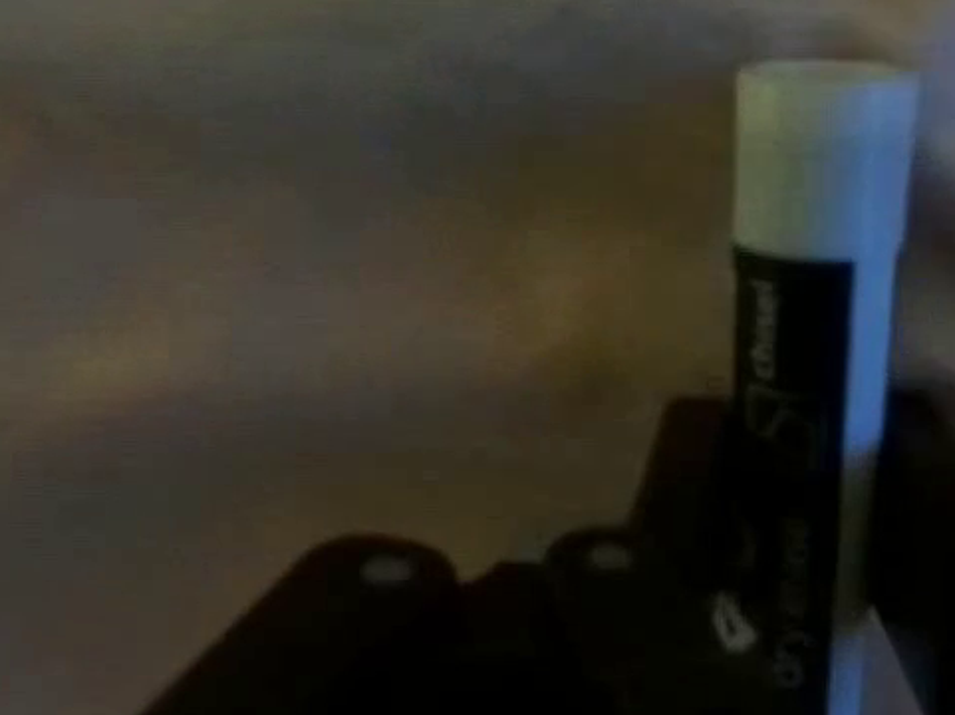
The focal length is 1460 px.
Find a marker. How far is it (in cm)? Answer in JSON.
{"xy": [822, 106], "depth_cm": 14.7}
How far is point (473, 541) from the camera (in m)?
0.19
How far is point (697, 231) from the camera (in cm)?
17.4
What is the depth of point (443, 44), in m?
0.18
